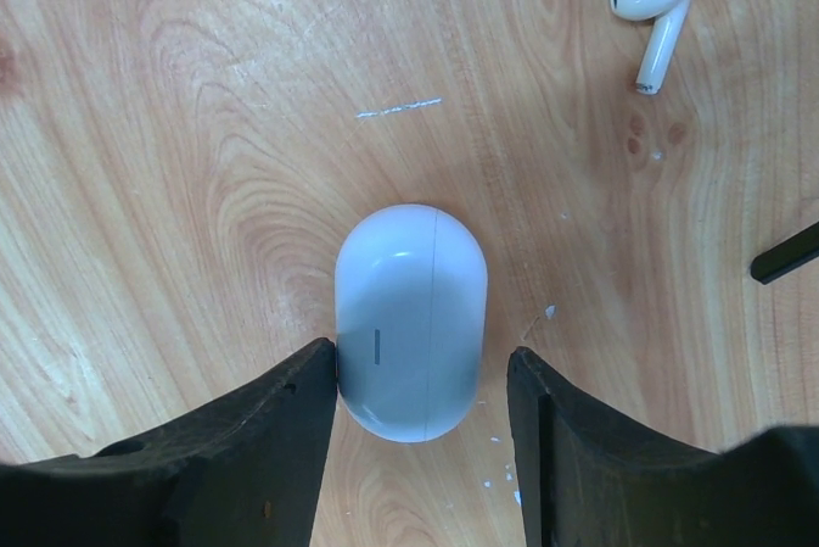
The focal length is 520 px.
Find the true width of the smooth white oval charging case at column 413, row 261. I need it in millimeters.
37 millimetres
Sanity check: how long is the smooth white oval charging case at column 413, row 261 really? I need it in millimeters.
63 millimetres
